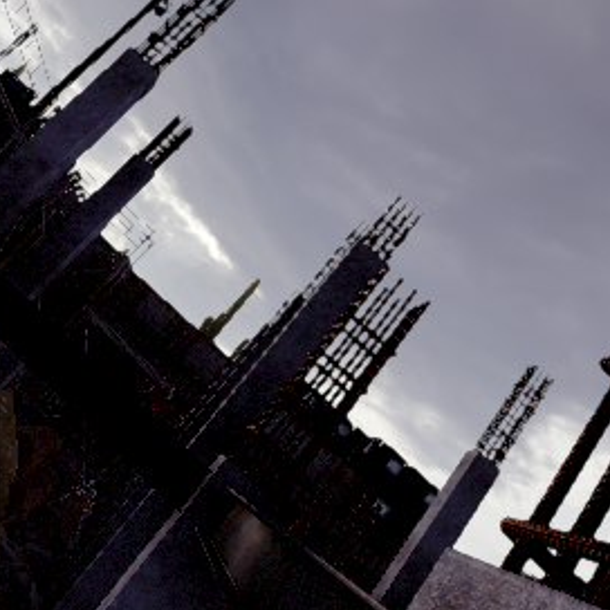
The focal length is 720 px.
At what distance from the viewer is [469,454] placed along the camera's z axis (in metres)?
17.1

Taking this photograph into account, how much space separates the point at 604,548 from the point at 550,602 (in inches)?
4.8

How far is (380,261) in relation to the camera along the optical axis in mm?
11658

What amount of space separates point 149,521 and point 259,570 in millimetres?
6957

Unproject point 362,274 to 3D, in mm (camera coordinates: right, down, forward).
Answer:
(830, -582, 11564)

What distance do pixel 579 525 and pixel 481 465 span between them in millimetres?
15932

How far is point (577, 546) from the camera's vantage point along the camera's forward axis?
1286 millimetres

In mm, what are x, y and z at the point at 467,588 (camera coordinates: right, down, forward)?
(265, 463, 1398)

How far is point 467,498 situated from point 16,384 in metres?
13.4

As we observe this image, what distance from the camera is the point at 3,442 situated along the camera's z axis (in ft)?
37.7

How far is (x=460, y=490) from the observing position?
54.4 feet

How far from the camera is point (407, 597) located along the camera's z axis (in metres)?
16.0

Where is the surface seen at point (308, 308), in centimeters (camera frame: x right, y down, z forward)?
(-2, -5, 1130)

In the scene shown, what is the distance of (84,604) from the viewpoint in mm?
10083

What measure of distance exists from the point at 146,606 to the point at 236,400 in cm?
537

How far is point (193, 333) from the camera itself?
42.9 m

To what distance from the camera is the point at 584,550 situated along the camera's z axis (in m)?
1.27
